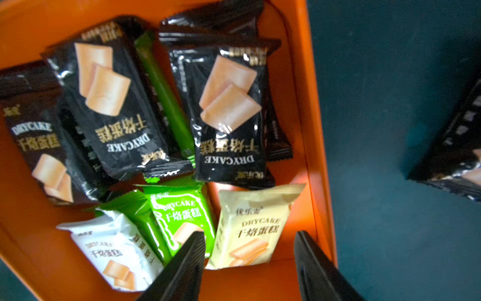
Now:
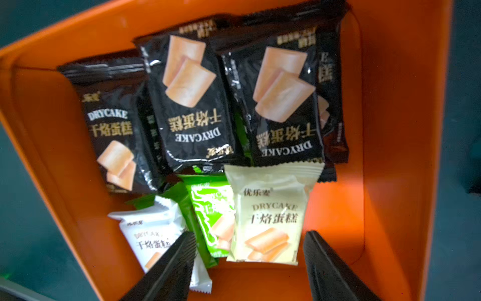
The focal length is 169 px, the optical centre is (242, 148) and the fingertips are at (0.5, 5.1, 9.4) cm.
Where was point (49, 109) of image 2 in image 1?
out of view
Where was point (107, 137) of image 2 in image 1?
[36, 151]
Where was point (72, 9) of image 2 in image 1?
out of view
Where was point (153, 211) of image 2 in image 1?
[99, 222]
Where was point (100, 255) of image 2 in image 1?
[49, 268]
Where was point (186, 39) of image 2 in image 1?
[90, 45]
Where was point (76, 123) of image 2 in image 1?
[1, 138]
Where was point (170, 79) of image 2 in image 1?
[86, 89]
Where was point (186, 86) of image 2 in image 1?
[104, 94]
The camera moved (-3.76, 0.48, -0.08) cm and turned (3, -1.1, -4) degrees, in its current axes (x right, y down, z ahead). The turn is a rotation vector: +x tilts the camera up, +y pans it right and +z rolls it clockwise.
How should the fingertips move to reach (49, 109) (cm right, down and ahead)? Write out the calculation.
In image 1: out of view, so can't triangulate
Depth by eye ≈ 9.5 cm
Right of the camera ≈ -10.9 cm
Down from the camera ≈ -2.0 cm
Offset = (right, down, depth) − fingertips = (-10.9, -2.0, 9.5) − (0.5, 5.1, 9.4) = (-11.4, -7.1, 0.1) cm
Between the fingers? no
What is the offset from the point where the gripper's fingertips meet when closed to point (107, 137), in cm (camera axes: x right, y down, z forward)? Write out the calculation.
In image 1: (36, 151)
Lens distortion: small
With the camera's turn undone = (36, 151) rotated by (-3, 1.1, 4) degrees = (44, 146)
Shift in x = 44 − 107 = -63 px
Pixels from centre = 44 − 242 = -198 px
Depth = (focal length × move right − pixels from centre × move ahead) / shift = (169 × (-3.76) − (-198) × (-0.08)) / (-63) = (-635.44 − 15.84) / (-63) = -651.28 / (-63) = 10.3 cm
Right of the camera = (x − centre x) × depth / focal length = (107 − 242) × 10.3 / 169 = -8.2 cm
Down from the camera = (y − centre y) × depth / focal length = (137 − 148) × 10.3 / 169 = -0.7 cm
Offset = (right, down, depth) − fingertips = (-8.2, -0.7, 10.3) − (0.5, 5.1, 9.4) = (-8.7, -5.8, 0.9) cm
Between the fingers? no
